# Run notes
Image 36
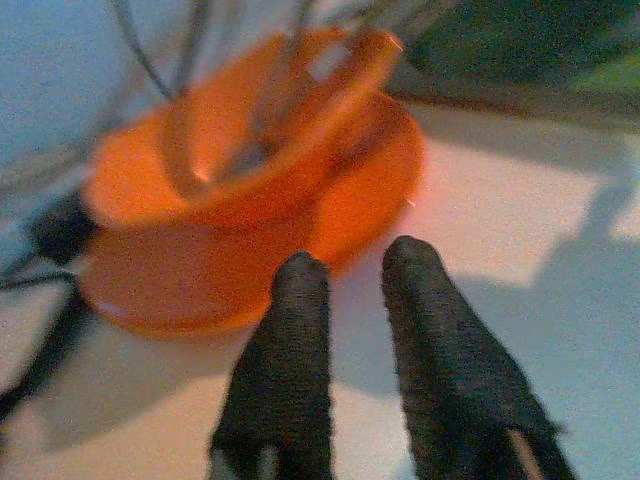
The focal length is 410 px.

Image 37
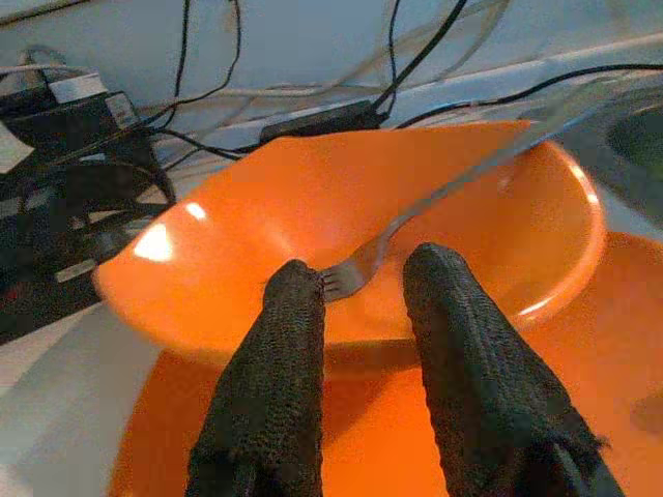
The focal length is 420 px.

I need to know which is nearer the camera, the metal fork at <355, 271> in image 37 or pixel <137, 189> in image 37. The metal fork at <355, 271> in image 37 is closest.
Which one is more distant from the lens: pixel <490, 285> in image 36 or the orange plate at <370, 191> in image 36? The orange plate at <370, 191> in image 36 lies farther out.
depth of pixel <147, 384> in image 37 186 mm, roughly.
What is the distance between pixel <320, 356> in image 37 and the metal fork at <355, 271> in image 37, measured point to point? Looks like 139 mm.
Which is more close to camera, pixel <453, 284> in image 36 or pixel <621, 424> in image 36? I'd say pixel <453, 284> in image 36.
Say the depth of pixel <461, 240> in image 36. 183 mm from the camera.
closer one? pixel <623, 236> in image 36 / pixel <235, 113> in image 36 Pretty sure it's pixel <623, 236> in image 36.
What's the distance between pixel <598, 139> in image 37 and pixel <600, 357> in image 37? ~261 mm
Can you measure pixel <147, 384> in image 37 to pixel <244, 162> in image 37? 130 mm or so.
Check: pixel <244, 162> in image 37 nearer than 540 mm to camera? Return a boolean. true
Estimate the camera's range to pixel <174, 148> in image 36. That's 280 mm.
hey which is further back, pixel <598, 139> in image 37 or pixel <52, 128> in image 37 Pixel <52, 128> in image 37, I'd say.
